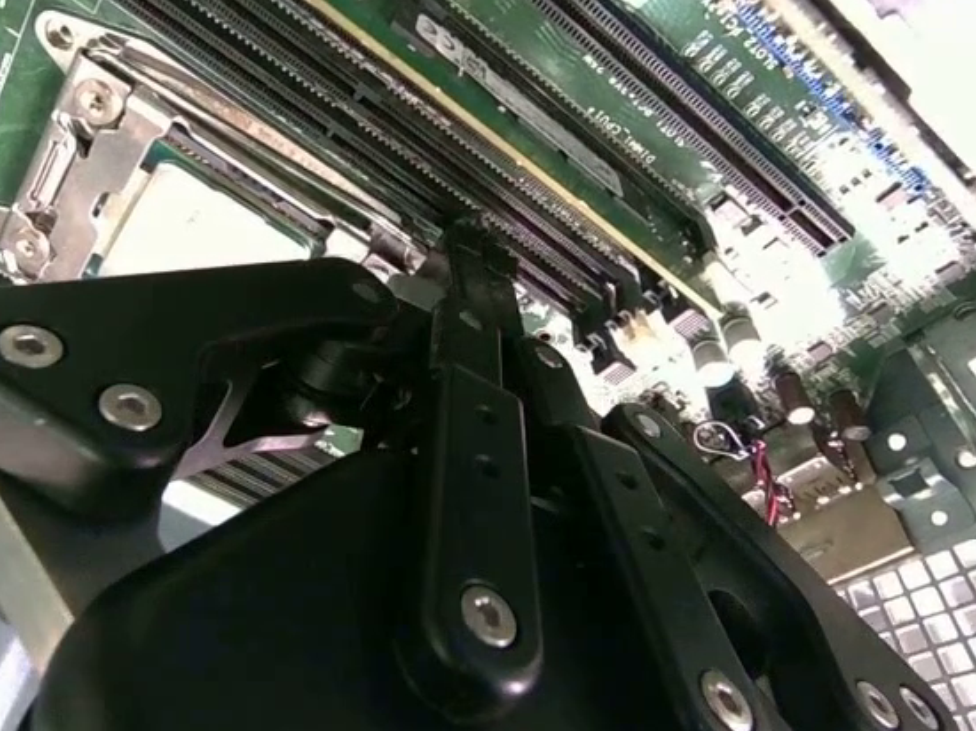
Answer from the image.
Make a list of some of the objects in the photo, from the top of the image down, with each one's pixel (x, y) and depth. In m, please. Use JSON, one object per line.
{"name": "cylindrical capacitor", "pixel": [746, 346], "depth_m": 0.162}
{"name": "cylindrical capacitor", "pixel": [712, 362], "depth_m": 0.166}
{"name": "cylindrical capacitor", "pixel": [794, 398], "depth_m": 0.171}
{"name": "cylindrical capacitor", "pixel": [847, 416], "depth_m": 0.173}
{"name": "red wire", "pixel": [765, 479], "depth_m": 0.166}

